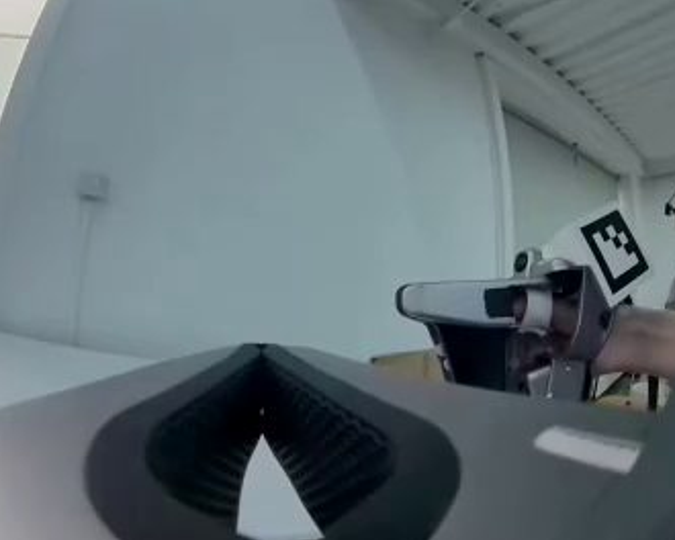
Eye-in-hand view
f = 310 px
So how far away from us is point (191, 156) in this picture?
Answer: about 35.2 in
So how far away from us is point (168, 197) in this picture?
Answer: about 34.2 in
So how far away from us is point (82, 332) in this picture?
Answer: about 30.1 in
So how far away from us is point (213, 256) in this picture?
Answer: about 37.6 in
